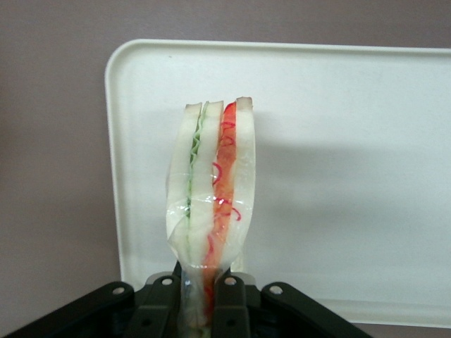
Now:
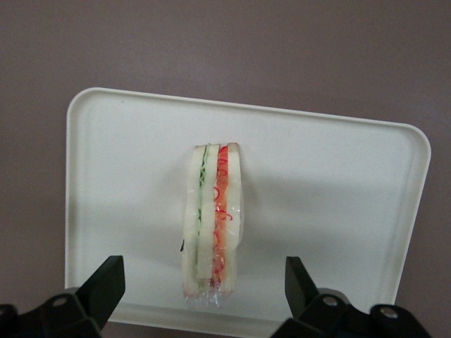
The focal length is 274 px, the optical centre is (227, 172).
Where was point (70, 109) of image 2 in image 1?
[108, 71]
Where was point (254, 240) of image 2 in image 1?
[334, 211]
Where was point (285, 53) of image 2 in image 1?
out of view
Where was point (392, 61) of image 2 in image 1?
out of view
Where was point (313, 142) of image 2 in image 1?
[410, 87]
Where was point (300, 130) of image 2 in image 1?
[393, 73]
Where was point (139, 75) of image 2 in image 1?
[189, 20]
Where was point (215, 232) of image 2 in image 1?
moved
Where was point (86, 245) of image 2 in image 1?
[140, 230]
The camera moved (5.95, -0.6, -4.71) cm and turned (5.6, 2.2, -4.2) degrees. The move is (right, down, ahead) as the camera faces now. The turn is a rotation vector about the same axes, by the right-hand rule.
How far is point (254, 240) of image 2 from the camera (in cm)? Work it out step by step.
Same point in image 1: (334, 211)
Lens distortion: small
Corrected for the turn = (334, 211) rotated by (-5.6, -2.2, 4.2) degrees = (320, 245)
Shift in x = 320 − 254 = 66 px
Pixels from centre = 320 − 227 = 93 px
Depth = (focal length × move right − pixels from centre × move ahead) ÷ shift = (274 × 5.95 − 93 × (-4.71)) ÷ 66 = (1630.3 − (-438.03)) ÷ 66 = 2068.33 ÷ 66 = 31.3 cm
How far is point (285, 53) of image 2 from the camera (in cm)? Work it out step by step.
Same point in image 1: out of view, so can't triangulate
Estimated depth ≈ 27.8 cm
